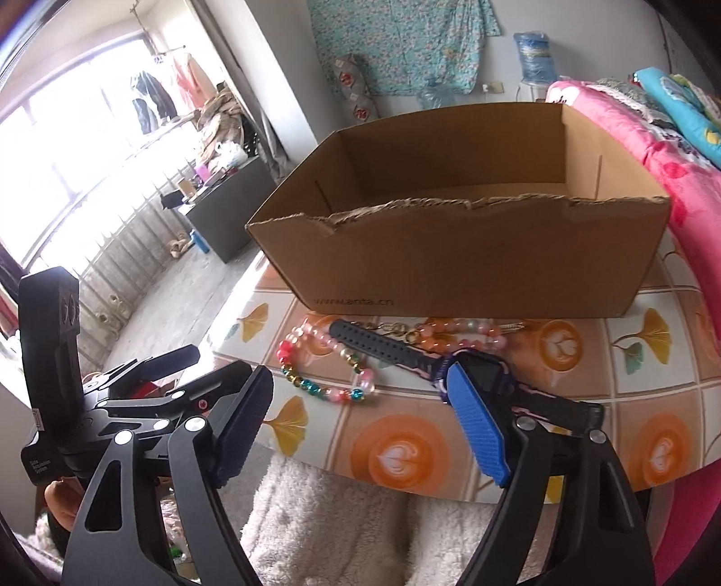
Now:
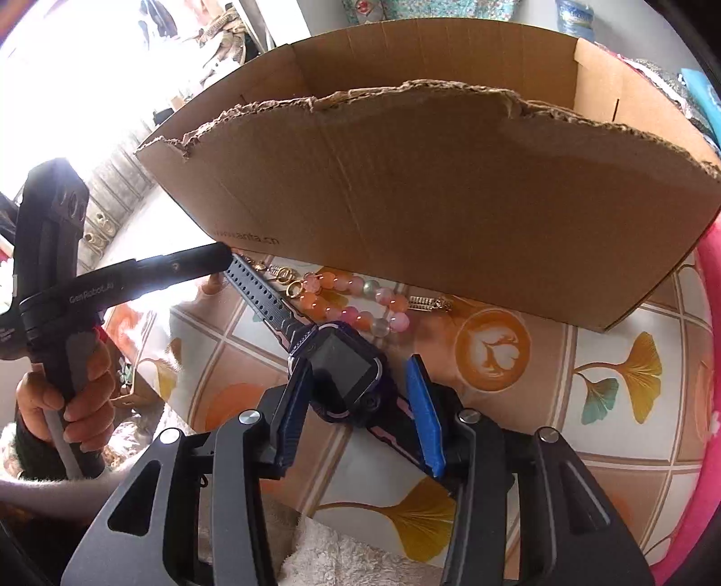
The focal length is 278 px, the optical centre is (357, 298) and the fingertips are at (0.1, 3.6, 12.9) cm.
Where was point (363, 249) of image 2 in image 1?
[469, 297]
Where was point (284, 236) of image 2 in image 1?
[402, 296]
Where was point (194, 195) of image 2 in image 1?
[312, 268]
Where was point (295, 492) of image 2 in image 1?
[457, 482]
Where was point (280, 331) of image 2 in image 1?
[417, 367]
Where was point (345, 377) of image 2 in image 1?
[485, 379]
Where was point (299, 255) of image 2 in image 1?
[408, 312]
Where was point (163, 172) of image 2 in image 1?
[287, 246]
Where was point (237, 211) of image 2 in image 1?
[363, 279]
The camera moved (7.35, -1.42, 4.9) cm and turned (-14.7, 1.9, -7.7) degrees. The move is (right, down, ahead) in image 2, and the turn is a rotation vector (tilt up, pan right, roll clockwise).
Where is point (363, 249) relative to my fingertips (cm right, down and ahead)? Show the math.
In image 1: (469, 297)
Lens distortion: too large to triangulate
Depth ≈ 13.7 cm
Right of the camera = (x - centre x) · depth / focal length = (363 - 357) · 13.7 / 278 = 0.3 cm
Down from the camera = (y - centre y) · depth / focal length = (249 - 298) · 13.7 / 278 = -2.4 cm
From the fingertips = (right, down, depth) - fingertips = (0.3, -2.4, 13.7) - (0.1, 3.6, 12.9) = (0.2, -6.0, 0.8) cm
Would closing now pinch that exact spot? no
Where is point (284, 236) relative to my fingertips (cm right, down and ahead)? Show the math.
In image 1: (402, 296)
Lens distortion: small
Corrected for the turn = (402, 296) rotated by (14.7, -1.9, 7.7) degrees = (399, 229)
Shift in x = 399 - 284 = 115 px
Pixels from centre = 399 - 357 = 42 px
Depth = (focal length · move right - pixels from centre · move ahead) / shift = (278 · 7.35 - 42 · 4.9) / 115 = (2043.3 - 205.8) / 115 = 1837.5 / 115 = 16.0 cm
Right of the camera ≈ -4.4 cm
Down from the camera ≈ -3.7 cm
From the fingertips = (right, down, depth) - fingertips = (-4.4, -3.7, 16.0) - (0.1, 3.6, 12.9) = (-4.5, -7.3, 3.1) cm
Would closing now pinch that exact spot? no
